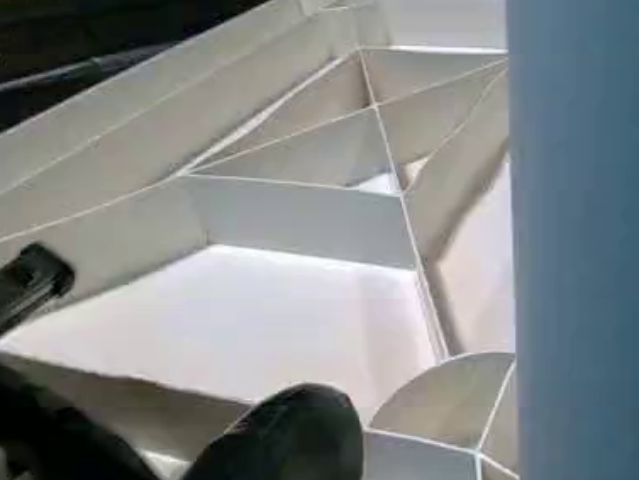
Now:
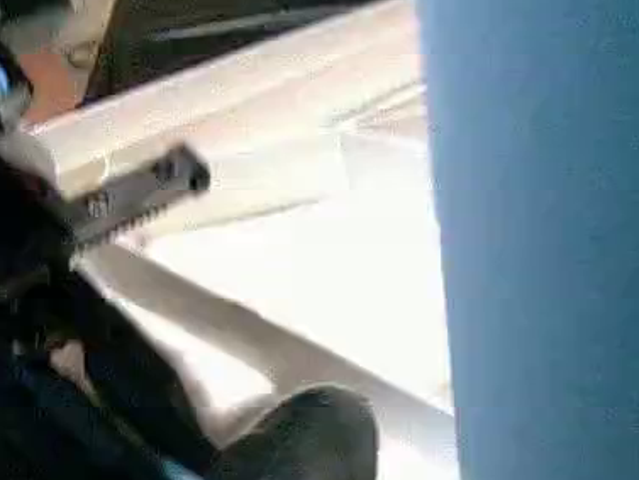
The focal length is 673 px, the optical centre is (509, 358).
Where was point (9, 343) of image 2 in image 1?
out of view
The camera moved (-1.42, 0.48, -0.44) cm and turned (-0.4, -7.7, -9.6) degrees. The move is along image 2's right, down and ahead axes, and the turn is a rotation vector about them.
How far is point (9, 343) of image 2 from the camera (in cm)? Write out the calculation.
In image 1: out of view, so can't triangulate
Estimated depth ≈ 18.1 cm
